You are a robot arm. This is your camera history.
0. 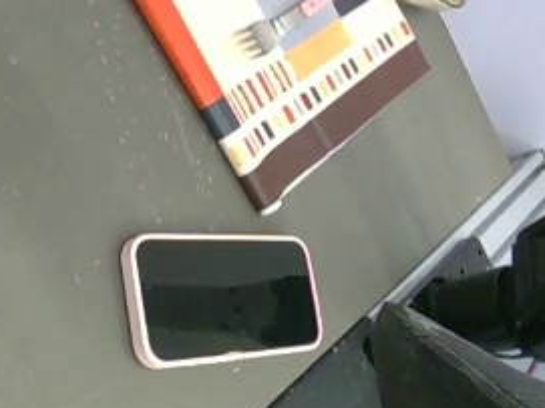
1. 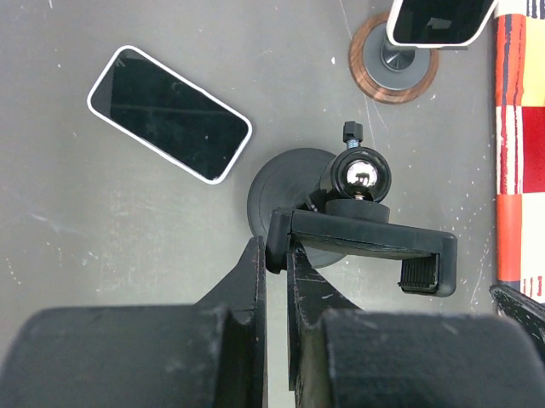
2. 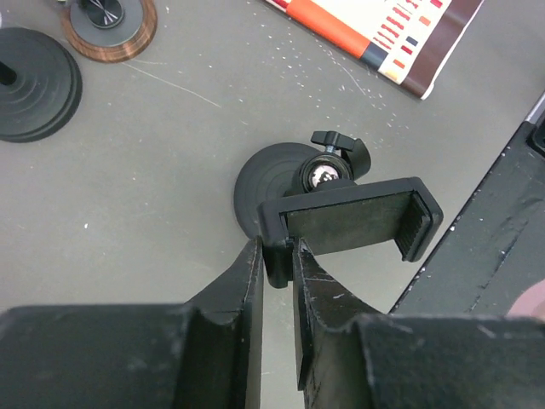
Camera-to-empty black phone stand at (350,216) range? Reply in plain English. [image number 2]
Approximately 141 mm.

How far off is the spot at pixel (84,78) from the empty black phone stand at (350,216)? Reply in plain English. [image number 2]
It's about 325 mm.

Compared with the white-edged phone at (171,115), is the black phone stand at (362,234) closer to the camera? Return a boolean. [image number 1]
True

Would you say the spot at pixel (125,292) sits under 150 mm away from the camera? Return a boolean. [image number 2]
False

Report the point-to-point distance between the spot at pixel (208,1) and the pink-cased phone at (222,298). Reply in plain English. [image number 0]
Close to 210 mm.

